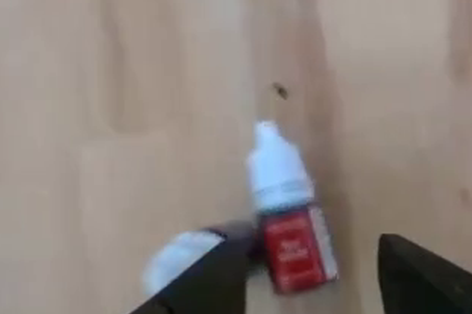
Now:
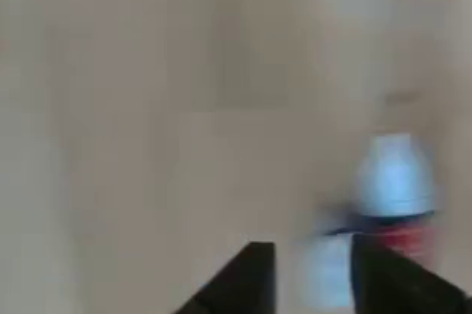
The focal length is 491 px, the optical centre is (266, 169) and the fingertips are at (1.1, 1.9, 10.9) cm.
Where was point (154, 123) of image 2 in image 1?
[63, 163]
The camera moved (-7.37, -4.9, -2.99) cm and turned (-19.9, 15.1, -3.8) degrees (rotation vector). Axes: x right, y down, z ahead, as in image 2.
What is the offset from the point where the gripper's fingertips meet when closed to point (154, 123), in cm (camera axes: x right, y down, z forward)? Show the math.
In image 1: (63, 163)
Lens distortion: small
Without the rotation = (63, 163) rotated by (19.9, -15.1, 3.8) degrees = (-131, -57)
Shift in x = -131 - 154 = -285 px
Pixels from centre = -131 - 266 = -397 px
Depth = (focal length · move right - pixels from centre · move ahead) / shift = (491 · (-7.37) - (-397) · (-2.99)) / (-285) = (-3618.67 - 1187.03) / (-285) = -4805.7 / (-285) = 16.9 cm
Right of the camera = (x - centre x) · depth / focal length = (154 - 266) · 16.9 / 491 = -3.9 cm
Down from the camera = (y - centre y) · depth / focal length = (123 - 169) · 16.9 / 491 = -1.6 cm
Offset = (right, down, depth) - fingertips = (-3.9, -1.6, 16.9) - (1.1, 1.9, 10.9) = (-5.0, -3.5, 6.0) cm
Would closing now pinch that exact spot? no
